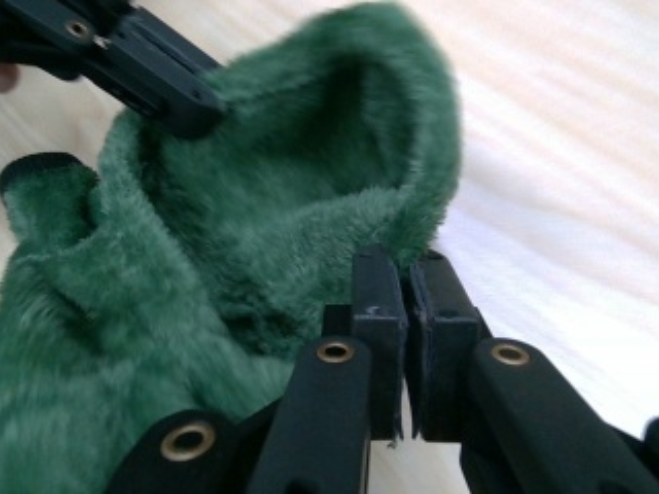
Question: Which sits further from the lens, the spot at (231, 120) or the spot at (557, 77)? Answer in a sentence.
Answer: The spot at (557, 77) is farther.

Question: At what distance from the camera does the spot at (577, 355) appear? Tell me briefly.
Answer: Roughly 6.1 in from the viewpoint.

Question: Which object lies further away from the lens, the spot at (452, 375) or the spot at (649, 112)? Answer in a sentence.
Answer: That would be the spot at (649, 112).

Question: Please report the distance between the lens and the spot at (291, 165). Tell me briefly.
Answer: Looks like 6.2 in.

Question: Could you estimate how far the spot at (128, 318) is from the camera? Answer in a sentence.
Answer: It's roughly 4.4 in from the lens.

Question: Give the 3D distance separating the spot at (452, 375) and the spot at (557, 77). Tell me briefly.
Answer: Close to 7.5 in.

